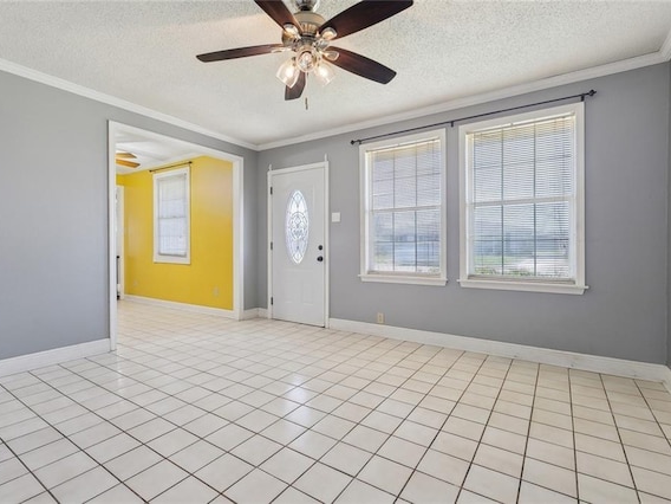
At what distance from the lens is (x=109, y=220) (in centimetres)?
358

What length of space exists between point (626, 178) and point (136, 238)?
7.61 metres

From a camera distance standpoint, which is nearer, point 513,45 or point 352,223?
point 513,45

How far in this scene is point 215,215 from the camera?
5.57 m

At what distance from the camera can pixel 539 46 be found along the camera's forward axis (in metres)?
2.77

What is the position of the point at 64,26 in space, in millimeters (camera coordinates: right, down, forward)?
(-1943, -1610, 2396)

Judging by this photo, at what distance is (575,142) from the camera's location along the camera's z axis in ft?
10.6

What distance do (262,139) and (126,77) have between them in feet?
6.97

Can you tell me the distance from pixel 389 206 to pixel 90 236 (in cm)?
332

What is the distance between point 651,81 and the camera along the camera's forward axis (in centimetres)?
297

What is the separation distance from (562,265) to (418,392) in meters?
1.89

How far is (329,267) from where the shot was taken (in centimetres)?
476

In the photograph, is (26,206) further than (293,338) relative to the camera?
No

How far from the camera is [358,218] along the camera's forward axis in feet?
14.7

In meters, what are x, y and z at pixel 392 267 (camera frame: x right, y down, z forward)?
(0.70, 0.20, 4.31)

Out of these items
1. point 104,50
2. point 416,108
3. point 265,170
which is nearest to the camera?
point 104,50

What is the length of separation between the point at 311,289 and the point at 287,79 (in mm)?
3048

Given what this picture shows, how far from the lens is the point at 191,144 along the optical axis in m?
4.48

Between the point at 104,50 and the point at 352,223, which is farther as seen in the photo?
the point at 352,223

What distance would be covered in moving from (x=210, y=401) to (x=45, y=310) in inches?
78.7

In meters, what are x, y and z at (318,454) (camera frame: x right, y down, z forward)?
(-0.10, 1.09, 1.85)

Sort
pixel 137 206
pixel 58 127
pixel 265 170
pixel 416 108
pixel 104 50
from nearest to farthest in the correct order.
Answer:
pixel 104 50
pixel 58 127
pixel 416 108
pixel 265 170
pixel 137 206

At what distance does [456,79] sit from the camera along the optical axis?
3.30 metres
